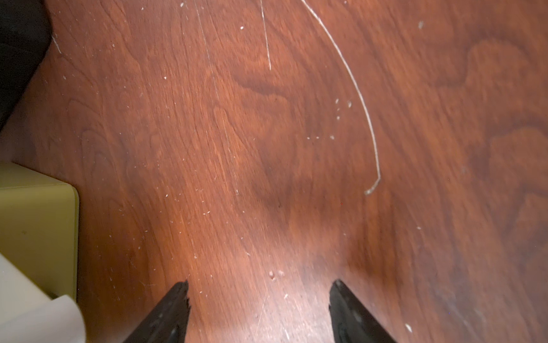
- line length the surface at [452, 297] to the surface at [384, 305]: 2.6 centimetres
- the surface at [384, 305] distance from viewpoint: 10.2 centimetres
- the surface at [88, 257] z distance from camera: 20.3 centimetres
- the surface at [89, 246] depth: 20.1 centimetres
